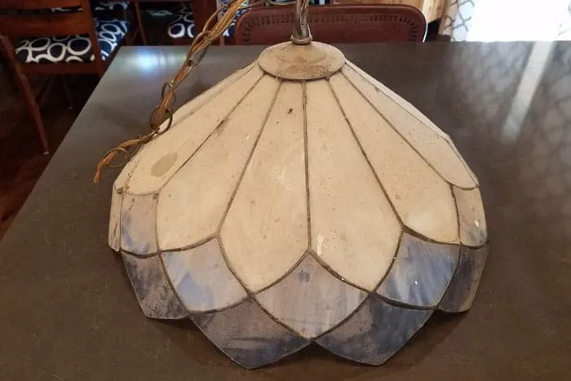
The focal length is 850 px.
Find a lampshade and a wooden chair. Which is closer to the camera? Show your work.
Lampshade: pixel (302, 212), depth ≈ 105.8 cm
Wooden chair: pixel (334, 24), depth ≈ 169.8 cm
Compare the depths: 105.8 < 169.8
Answer: lampshade
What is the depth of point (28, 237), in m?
1.22
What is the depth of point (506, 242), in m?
1.21
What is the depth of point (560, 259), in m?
1.19
